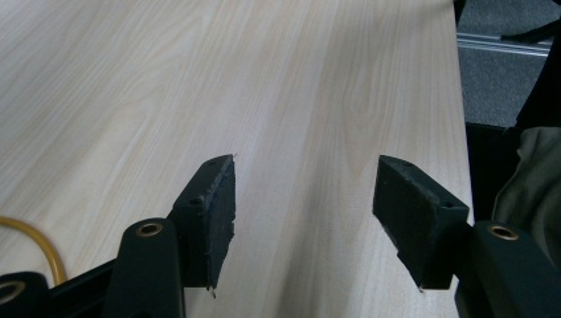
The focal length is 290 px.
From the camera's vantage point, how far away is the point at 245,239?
0.552 feet

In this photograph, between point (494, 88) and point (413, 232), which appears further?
point (494, 88)

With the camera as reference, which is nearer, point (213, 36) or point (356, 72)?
point (356, 72)

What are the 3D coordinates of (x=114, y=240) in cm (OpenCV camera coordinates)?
(-10.0, 4.9, 17.2)

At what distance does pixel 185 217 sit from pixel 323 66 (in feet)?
0.646

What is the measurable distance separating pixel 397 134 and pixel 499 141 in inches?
9.65

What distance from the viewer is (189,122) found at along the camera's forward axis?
0.215m

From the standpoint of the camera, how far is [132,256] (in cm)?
5.9

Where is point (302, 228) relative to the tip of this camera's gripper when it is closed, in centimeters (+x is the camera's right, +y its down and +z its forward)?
(0.3, 3.3, 5.6)

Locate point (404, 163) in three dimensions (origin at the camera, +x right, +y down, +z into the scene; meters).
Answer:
(0.040, 0.001, 0.094)

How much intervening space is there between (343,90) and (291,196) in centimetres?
9.7

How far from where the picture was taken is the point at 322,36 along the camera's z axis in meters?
0.257

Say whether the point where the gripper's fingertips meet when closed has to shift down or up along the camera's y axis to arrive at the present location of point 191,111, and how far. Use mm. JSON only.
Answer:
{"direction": "up", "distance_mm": 44}

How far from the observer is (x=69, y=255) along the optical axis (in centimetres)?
17.0

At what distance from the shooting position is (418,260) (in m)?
0.077

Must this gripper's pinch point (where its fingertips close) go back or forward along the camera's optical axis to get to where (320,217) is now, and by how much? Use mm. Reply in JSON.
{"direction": "forward", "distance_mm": 58}

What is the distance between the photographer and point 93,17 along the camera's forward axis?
29.6 centimetres

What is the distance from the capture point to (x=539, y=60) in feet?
3.806

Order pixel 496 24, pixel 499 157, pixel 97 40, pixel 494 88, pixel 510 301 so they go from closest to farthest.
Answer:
pixel 510 301, pixel 97 40, pixel 499 157, pixel 494 88, pixel 496 24

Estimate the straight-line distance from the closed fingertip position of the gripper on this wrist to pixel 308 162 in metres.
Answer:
0.079

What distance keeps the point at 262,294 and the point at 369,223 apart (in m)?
0.073

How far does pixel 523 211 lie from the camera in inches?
10.55

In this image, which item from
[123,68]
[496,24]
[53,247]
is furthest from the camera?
[496,24]

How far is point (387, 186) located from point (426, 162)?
0.111 m

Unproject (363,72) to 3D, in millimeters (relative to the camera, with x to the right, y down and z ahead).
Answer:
(66, -70, 231)

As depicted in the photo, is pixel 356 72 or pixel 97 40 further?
pixel 97 40

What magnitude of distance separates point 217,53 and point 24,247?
7.68 inches
